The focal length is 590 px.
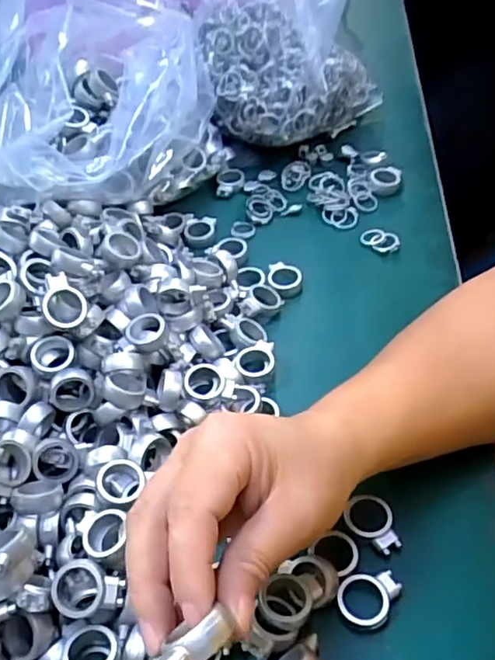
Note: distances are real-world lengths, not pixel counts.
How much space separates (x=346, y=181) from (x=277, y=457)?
348mm

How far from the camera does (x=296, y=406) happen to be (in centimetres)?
37.8

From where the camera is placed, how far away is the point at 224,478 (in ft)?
0.711

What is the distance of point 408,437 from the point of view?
291mm

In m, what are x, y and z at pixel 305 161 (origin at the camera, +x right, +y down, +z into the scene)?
(0.051, -0.148, 0.546)

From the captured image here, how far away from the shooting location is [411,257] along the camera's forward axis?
0.464 m

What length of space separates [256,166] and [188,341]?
23.6 cm

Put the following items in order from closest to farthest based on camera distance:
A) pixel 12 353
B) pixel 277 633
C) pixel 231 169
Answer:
pixel 277 633 < pixel 12 353 < pixel 231 169

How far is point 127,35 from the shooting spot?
19.97 inches

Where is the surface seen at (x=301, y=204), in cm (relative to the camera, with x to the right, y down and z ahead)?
(4.5, -10.5, 51.6)

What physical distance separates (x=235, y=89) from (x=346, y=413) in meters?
0.351

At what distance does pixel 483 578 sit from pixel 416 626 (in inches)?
1.79

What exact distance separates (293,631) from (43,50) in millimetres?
484

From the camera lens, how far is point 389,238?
18.73 inches

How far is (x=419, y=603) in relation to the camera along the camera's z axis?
29.1cm

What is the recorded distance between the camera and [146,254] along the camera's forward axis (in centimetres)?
40.7

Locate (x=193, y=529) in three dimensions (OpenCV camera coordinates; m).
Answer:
(-0.019, 0.072, 0.205)

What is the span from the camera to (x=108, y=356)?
0.353 m

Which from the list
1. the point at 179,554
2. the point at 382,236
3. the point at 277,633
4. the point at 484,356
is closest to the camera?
the point at 179,554

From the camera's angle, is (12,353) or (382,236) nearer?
(12,353)

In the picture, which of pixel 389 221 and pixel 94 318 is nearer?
pixel 94 318

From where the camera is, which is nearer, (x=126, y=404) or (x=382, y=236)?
(x=126, y=404)

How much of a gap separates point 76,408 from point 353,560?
181mm
